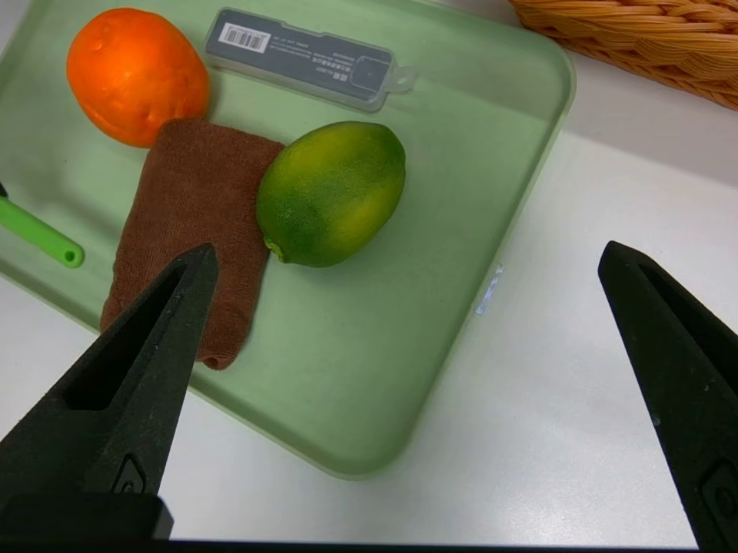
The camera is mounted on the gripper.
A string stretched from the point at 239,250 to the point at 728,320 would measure 25 cm.
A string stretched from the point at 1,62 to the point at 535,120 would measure 38 cm.
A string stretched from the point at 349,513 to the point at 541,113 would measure 25 cm.
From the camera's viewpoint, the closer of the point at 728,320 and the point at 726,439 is the point at 726,439.
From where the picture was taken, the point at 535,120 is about 29 cm away.
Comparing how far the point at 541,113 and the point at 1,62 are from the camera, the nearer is the point at 541,113.
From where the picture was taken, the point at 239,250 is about 27 cm away.
